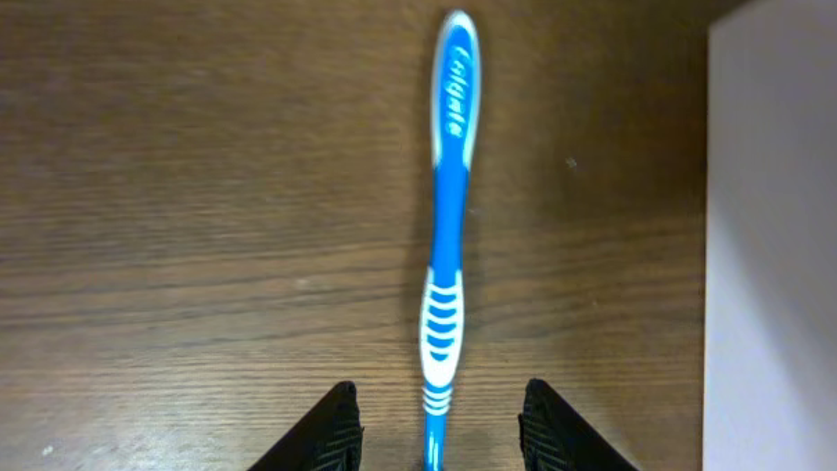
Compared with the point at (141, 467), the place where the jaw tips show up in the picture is higher.
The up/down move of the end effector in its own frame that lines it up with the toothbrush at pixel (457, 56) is 0.06 metres up.
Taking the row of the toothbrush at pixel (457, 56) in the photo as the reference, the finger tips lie below it.
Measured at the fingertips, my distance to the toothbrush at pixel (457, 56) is 0.10 metres.
